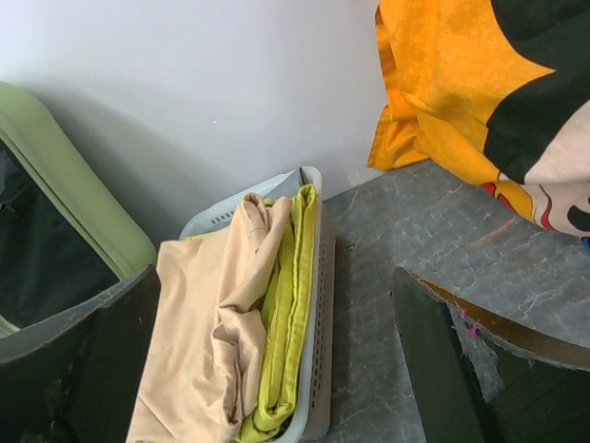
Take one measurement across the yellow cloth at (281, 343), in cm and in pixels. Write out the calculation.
Real size ≈ 26.3 cm
Opposite edges: (262, 439), (312, 187)
Size in the image = √((312 − 262)² + (439 − 187)²) = 257 px
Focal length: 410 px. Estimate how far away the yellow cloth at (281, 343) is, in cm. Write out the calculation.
Distance = focal length × real size / size in the image = 410 × 26.3 / 257 = 42.0 cm
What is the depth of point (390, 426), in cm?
40.0
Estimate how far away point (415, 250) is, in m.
0.497
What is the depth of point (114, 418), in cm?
10.8
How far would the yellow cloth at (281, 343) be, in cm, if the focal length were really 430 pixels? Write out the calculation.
Distance = focal length × real size / size in the image = 430 × 26.3 / 257 = 44.0 cm
